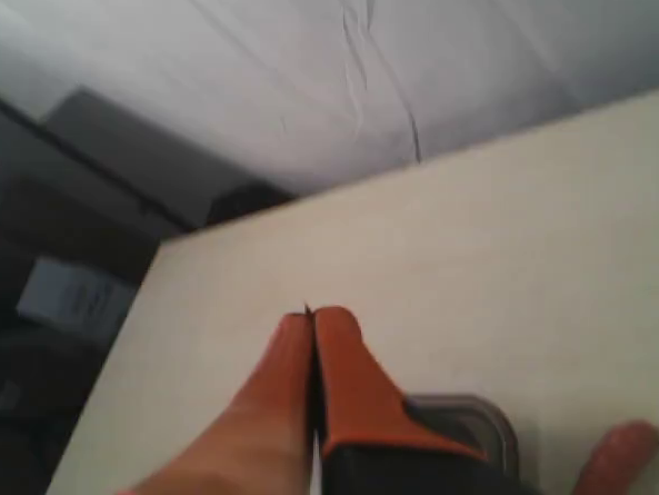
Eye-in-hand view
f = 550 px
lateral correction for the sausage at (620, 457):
Right.
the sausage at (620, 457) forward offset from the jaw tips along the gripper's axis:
185mm.
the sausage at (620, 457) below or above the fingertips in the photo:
Below.
